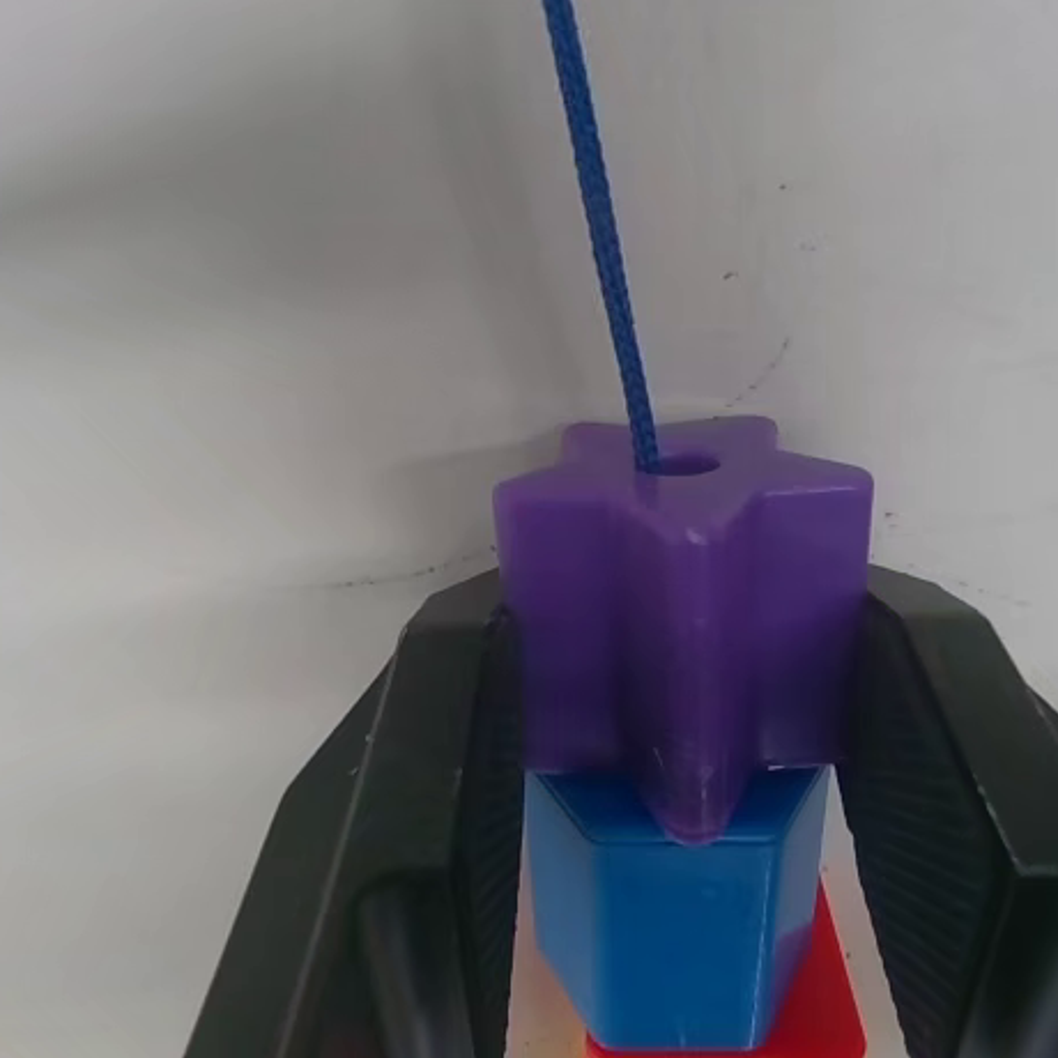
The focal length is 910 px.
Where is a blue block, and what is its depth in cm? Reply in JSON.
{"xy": [670, 923], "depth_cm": 9.1}
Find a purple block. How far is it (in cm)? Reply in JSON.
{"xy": [686, 603], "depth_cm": 7.3}
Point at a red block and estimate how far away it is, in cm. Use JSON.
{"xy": [836, 1003], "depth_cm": 10.4}
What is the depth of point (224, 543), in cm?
10.8
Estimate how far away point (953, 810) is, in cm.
6.4
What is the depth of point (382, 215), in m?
0.09
